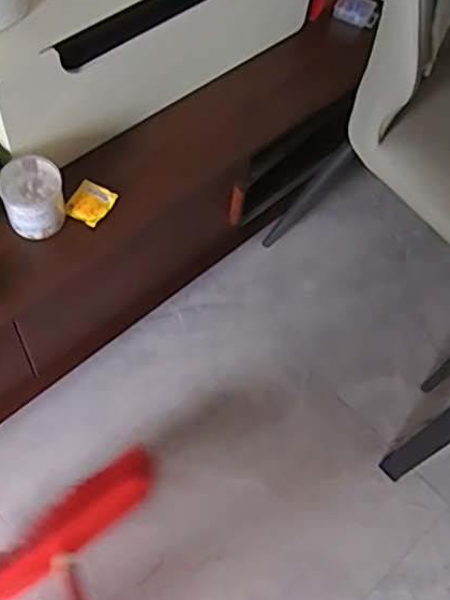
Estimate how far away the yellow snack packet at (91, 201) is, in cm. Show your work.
Opposite edges: (101, 185), (80, 223)
True size: about 6.6 cm
Apparent size = sqrt((101 - 80)^2 + (223 - 185)^2) = 43 px
Focal length: about 640 px
Distance from the camera = focal length * true size / apparent size = 640 * 6.6 / 43 = 98.2 cm
